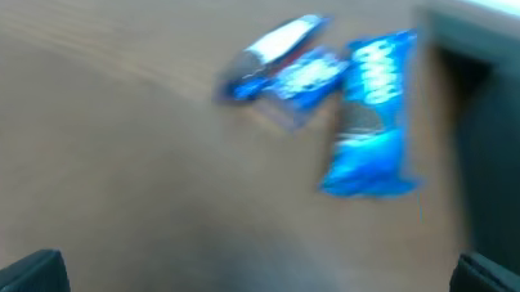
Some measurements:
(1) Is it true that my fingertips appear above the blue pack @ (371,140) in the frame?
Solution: no
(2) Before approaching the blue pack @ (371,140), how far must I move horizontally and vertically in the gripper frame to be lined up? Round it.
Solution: 8 centimeters right, then 6 centimeters down
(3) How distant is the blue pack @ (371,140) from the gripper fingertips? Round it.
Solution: 19 centimeters
